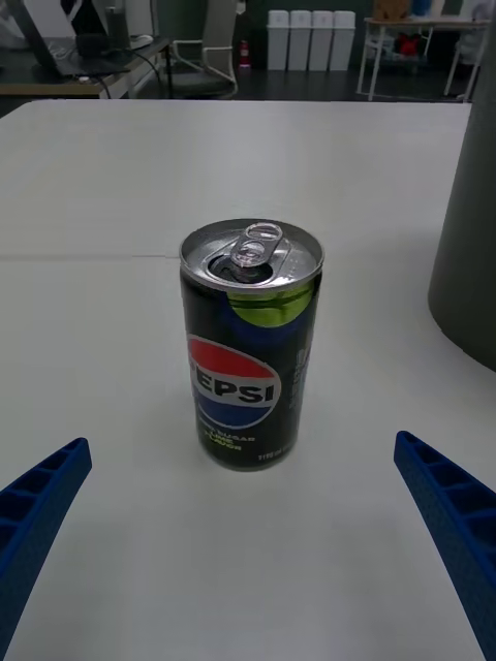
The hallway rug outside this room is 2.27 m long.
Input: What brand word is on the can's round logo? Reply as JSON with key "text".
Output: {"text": "PEPSI"}
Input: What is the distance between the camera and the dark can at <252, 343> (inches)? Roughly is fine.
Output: 5 inches
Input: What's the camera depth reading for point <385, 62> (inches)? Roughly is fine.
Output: 157 inches
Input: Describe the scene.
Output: An opened Pepsi can stands on a white table between two blue gripper fingers. A dark grey rounded object is at the right edge. Behind the table are a desk with a chair, a row of white bins and another table.
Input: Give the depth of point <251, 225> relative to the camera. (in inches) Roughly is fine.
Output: 6 inches
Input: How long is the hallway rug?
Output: 2.27 m
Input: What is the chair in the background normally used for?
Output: Sitting on
